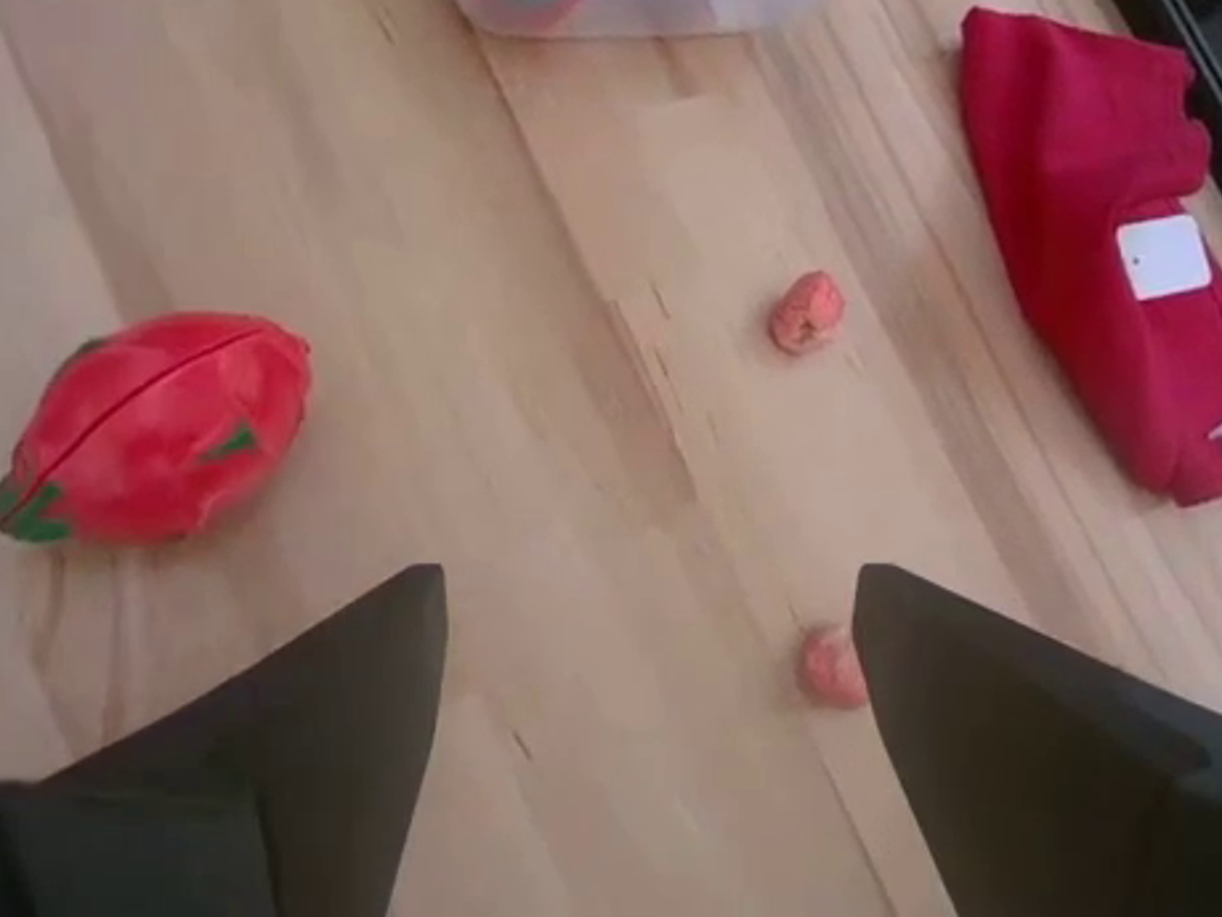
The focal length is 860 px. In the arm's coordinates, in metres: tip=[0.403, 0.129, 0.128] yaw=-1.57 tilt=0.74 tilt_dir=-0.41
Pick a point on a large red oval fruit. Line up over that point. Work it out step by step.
Large red oval fruit: at (160, 429)
Where the gripper would land: (439, 659)
Offset right in the image ≈ -0.072 m
Offset up in the image ≈ 0.042 m
Image right, in the arm's axes = (cos(yaw), sin(yaw)) = (cos(-1.57), sin(-1.57)) = (0.001, -1.000)
Image up, in the arm's axes = (-sin(yaw), cos(yaw)) = (1.000, 0.001)
Move = offset right · image right + offset up · image up = -0.072 · (0.001, -1.000) + 0.042 · (1.000, 0.001) = (0.042, 0.072) m
Target = tip + move = (0.403, 0.129) + (0.042, 0.072) = (0.445, 0.201) m
Distance to move = √(0.042² + 0.072²) = 0.083 m
Lined up before moving (within 0.02 m)? 0.083 ≥ 0.02, so no
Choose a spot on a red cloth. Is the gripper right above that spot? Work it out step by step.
Red cloth: at (1087, 144)
Where the gripper would land: (439, 659)
Offset right in the image ≈ 0.255 m
Offset up in the image ≈ 0.215 m
Image right, in the arm's axes = (cos(yaw), sin(yaw)) = (cos(-1.57), sin(-1.57)) = (0.001, -1.000)
Image up, in the arm's axes = (-sin(yaw), cos(yaw)) = (1.000, 0.001)
Move = offset right · image right + offset up · image up = 0.255 · (0.001, -1.000) + 0.215 · (1.000, 0.001) = (0.215, -0.255) m
Target = tip + move = (0.403, 0.129) + (0.215, -0.255) = (0.618, -0.126) m
Distance to move = √(0.215² + (-0.255)²) = 0.334 m
Lined up (within 0.02 m)? 0.334 ≥ 0.02, so no
